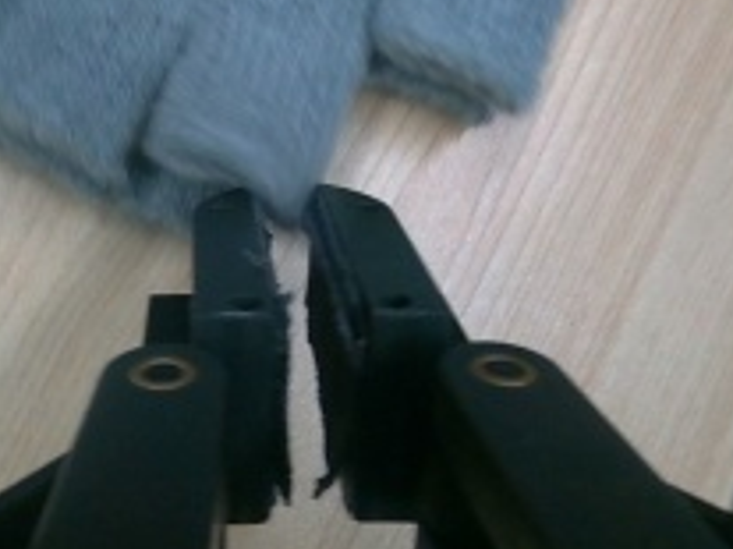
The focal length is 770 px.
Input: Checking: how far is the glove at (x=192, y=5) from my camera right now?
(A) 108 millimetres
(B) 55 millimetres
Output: A
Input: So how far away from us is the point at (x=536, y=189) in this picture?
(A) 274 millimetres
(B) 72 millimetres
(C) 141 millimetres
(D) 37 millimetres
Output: C
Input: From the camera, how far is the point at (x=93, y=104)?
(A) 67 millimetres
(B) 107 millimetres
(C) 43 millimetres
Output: B
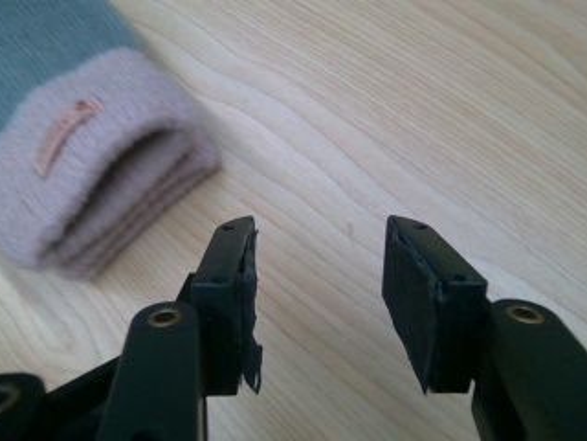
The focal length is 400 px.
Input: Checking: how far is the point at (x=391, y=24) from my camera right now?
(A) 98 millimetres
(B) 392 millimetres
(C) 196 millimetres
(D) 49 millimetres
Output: C
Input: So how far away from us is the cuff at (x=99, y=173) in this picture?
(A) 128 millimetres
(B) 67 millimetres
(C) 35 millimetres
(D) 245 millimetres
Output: A
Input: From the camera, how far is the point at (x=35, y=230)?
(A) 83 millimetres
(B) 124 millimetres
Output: B
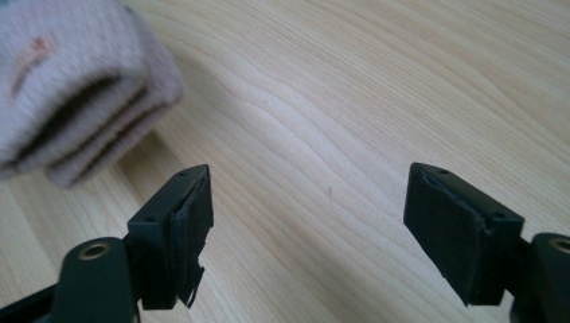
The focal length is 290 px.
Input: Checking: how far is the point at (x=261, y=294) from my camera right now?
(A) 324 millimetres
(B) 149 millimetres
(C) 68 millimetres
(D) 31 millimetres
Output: B
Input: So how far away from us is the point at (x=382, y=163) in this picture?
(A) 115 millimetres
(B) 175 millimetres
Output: B
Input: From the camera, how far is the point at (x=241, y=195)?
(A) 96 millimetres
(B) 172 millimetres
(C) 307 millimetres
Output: B
